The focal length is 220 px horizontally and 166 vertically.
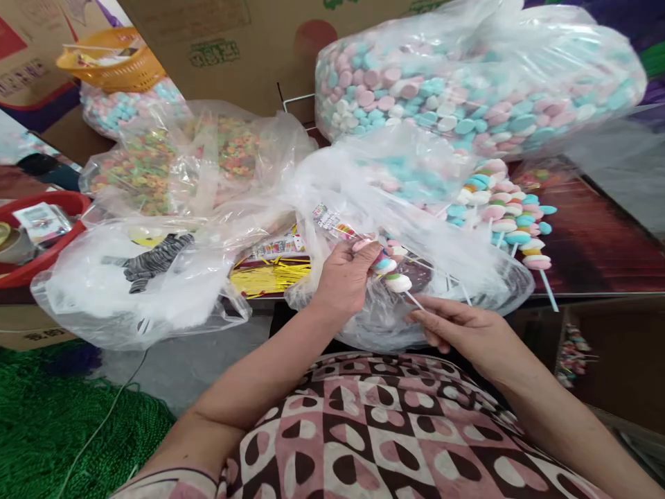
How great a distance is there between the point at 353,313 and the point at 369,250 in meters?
0.098

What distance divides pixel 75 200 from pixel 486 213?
74.0 cm

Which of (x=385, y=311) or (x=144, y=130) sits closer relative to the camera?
(x=385, y=311)

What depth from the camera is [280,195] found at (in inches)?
13.99

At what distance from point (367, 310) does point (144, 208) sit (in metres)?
0.546

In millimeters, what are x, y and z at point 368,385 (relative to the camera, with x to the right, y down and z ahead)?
(38, 198, 246)

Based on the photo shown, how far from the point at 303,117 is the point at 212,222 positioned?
0.502 m

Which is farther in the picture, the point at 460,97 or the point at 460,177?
the point at 460,97

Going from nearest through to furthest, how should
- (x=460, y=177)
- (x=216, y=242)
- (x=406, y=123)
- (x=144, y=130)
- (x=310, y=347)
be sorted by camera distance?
1. (x=310, y=347)
2. (x=460, y=177)
3. (x=216, y=242)
4. (x=406, y=123)
5. (x=144, y=130)

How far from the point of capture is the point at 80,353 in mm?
852

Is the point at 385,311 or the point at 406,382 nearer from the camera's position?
the point at 406,382

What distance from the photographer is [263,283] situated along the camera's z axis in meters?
0.345

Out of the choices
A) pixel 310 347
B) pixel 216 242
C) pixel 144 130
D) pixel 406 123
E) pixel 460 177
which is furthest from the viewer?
pixel 144 130

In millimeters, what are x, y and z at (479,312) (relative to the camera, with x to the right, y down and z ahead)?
(149, 86, 246)

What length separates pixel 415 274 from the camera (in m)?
0.359

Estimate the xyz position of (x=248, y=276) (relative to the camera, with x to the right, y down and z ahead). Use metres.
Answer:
(-0.145, 0.061, 0.355)

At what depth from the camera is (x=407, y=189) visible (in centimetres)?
36.5

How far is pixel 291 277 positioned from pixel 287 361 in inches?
6.44

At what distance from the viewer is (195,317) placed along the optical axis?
0.298 meters

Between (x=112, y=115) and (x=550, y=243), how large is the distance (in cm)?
97.3

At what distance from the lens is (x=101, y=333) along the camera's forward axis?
0.865ft

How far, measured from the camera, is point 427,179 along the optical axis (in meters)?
0.359

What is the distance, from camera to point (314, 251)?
336 mm
